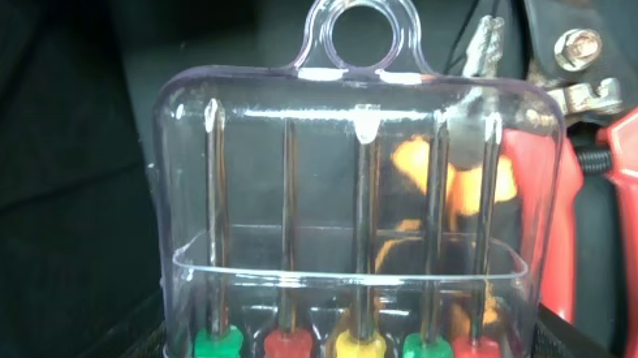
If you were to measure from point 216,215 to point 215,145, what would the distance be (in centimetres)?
1.2

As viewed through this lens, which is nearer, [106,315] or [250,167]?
[250,167]

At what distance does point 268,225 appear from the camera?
70mm

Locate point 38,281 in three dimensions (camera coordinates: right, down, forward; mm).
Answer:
(-64, 23, 103)

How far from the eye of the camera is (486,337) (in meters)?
0.070

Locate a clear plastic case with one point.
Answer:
(357, 185)

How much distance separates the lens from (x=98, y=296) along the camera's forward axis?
0.401 ft

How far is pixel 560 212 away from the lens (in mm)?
123

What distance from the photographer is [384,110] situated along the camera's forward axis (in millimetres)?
64

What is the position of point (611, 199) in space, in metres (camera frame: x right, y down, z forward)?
(0.100, 0.007, 0.136)

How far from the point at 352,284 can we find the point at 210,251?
0.024 meters

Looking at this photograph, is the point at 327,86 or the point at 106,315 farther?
the point at 106,315

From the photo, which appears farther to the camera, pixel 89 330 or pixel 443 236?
pixel 89 330

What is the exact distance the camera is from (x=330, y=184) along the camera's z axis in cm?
6.7

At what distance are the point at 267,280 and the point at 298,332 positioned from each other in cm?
1.0

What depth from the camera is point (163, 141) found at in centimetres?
7.0

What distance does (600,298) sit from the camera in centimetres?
14.2

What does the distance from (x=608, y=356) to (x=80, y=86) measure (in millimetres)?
142
